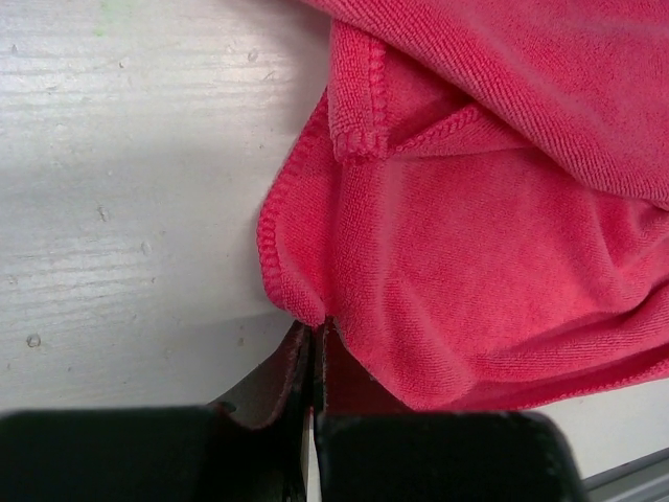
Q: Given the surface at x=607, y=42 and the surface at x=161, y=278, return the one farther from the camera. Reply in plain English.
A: Comparing the surface at x=607, y=42 with the surface at x=161, y=278, the object at greater depth is the surface at x=607, y=42.
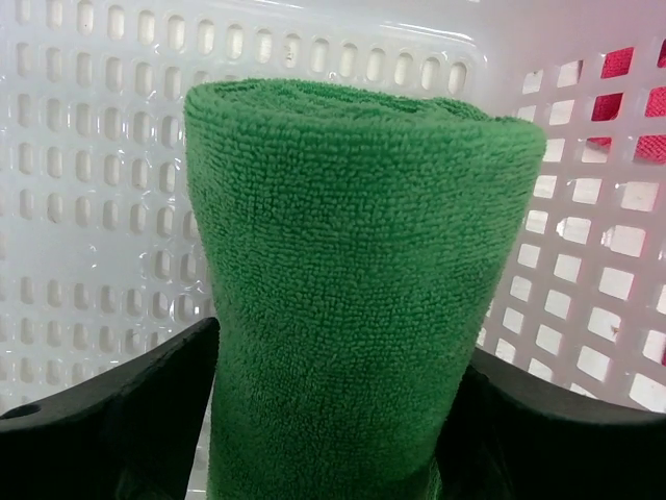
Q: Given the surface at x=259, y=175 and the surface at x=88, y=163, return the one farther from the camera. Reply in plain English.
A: Comparing the surface at x=259, y=175 with the surface at x=88, y=163, the object at greater depth is the surface at x=88, y=163.
